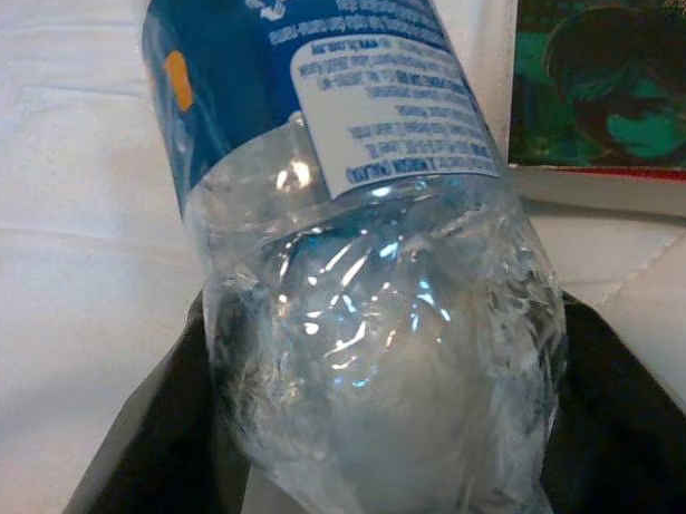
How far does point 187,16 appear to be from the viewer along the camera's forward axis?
0.073m

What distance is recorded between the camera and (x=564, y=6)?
99 mm

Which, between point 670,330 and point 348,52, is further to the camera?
point 670,330

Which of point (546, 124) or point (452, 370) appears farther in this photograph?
point (546, 124)

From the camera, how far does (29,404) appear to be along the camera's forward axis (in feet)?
0.320

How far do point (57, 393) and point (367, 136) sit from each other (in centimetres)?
8.6

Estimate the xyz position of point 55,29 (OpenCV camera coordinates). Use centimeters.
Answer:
(-9.3, -7.3, 14.6)

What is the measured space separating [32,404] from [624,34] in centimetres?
15.0

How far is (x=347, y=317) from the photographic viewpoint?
0.205 ft

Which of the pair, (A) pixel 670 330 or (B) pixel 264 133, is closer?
(B) pixel 264 133

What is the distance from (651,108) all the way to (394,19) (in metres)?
0.060

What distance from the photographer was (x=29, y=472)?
0.301 ft

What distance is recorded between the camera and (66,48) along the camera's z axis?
0.143m

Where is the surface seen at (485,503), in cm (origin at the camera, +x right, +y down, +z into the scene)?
(1.9, 3.3, 6.2)

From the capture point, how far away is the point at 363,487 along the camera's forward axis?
6.1 cm

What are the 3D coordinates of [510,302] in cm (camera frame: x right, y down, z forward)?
(2.5, 0.7, 6.8)

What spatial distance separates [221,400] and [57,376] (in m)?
0.054

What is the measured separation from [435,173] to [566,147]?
0.040 metres

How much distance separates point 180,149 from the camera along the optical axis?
0.076m

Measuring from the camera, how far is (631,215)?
0.340 ft

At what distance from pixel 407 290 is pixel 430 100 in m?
0.030
